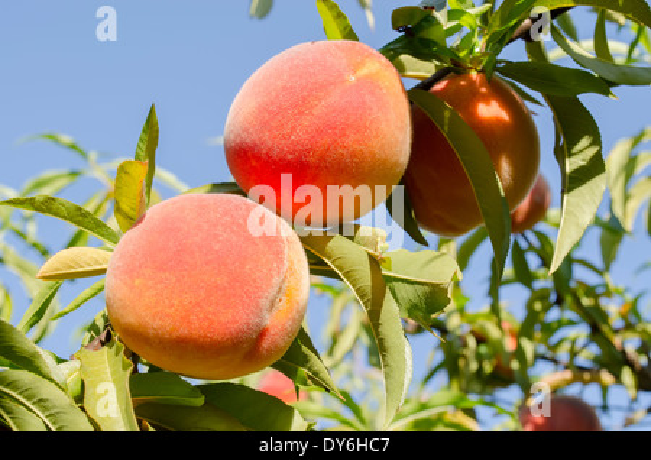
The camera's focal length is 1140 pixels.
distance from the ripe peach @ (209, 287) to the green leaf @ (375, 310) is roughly 7.0 centimeters
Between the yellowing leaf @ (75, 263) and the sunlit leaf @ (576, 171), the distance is 20.8 centimeters.
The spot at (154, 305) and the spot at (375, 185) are 10.1 centimeters apart.
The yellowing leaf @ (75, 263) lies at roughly 41.9 centimeters from the camera.
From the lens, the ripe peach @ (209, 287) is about 38.7 centimeters away.
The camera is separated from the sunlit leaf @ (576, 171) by 47.7 centimeters.
